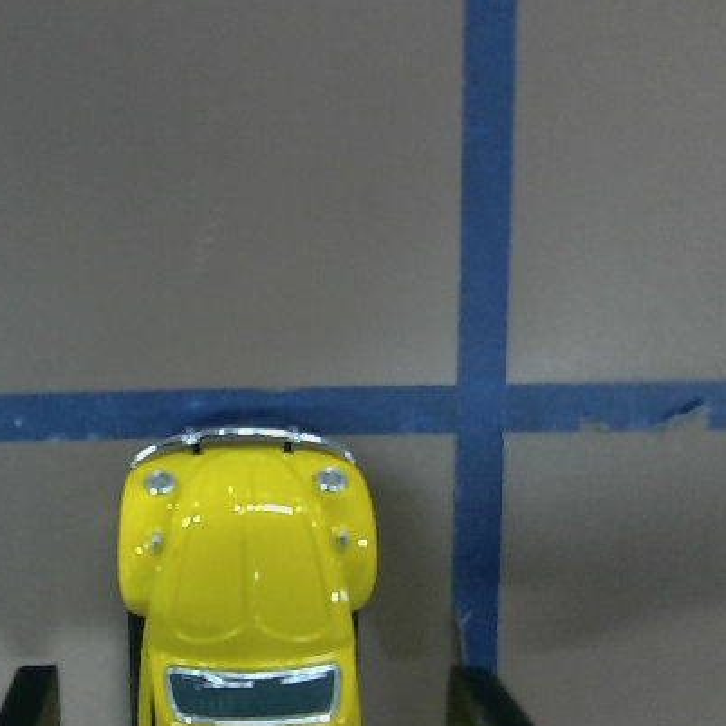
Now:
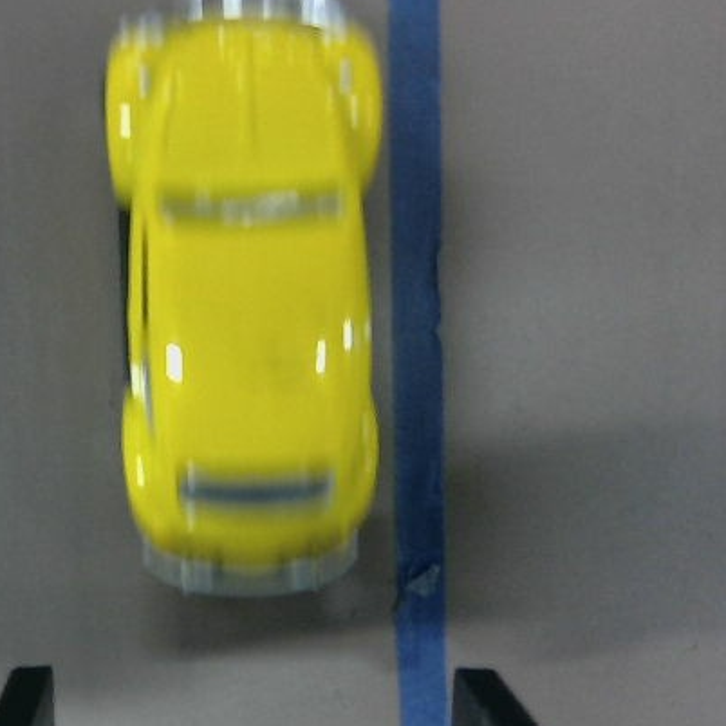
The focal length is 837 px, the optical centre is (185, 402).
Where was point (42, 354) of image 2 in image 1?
out of view
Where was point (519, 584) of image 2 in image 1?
out of view
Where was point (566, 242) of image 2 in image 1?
out of view
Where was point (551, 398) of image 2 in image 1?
out of view
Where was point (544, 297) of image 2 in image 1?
out of view
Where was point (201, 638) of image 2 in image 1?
out of view
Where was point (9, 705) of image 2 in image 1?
on the gripper
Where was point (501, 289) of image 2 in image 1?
out of view
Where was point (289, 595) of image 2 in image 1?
out of view
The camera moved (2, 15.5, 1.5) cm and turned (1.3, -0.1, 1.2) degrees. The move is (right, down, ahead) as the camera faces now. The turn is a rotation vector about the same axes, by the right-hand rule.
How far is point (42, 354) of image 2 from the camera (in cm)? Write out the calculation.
Same point in image 1: out of view, so can't triangulate
Estimated depth ≈ 16.9 cm
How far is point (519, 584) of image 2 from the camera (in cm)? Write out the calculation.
Same point in image 1: out of view, so can't triangulate
Estimated depth ≈ 17.6 cm
